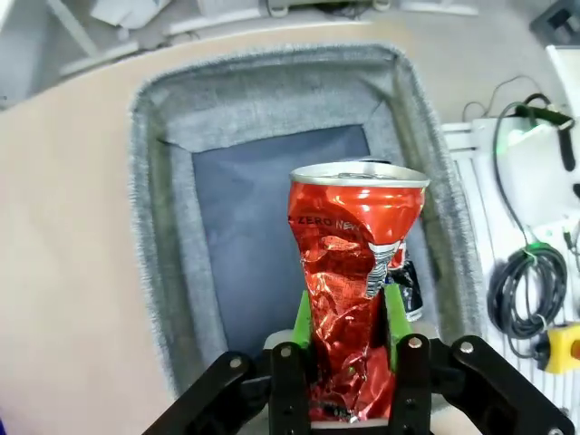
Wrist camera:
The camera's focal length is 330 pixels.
The depth of the surface at x=89, y=311 is 10.8in.
The depth of the surface at x=328, y=150 is 11.4in.
The depth of the surface at x=330, y=14 is 47.8in.
The depth of the surface at x=111, y=306 is 10.8in.
